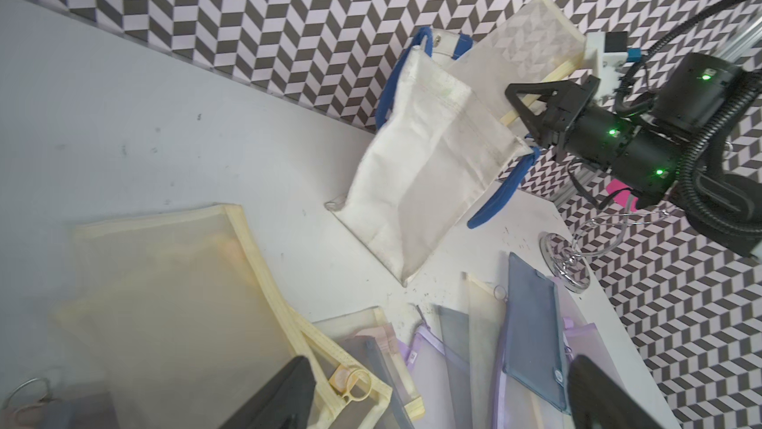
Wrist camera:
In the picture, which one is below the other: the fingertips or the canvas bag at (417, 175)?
The fingertips

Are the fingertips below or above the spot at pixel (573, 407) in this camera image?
Above

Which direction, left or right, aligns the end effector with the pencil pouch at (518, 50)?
Right

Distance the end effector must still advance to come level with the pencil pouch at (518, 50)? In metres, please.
0.39 metres

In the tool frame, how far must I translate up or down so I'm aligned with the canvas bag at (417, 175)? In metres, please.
Down: 0.06 metres

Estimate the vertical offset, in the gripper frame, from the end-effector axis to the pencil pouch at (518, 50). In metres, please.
Up: 0.07 metres

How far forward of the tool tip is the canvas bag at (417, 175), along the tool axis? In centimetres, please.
28 centimetres

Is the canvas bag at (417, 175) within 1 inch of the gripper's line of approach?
Nope

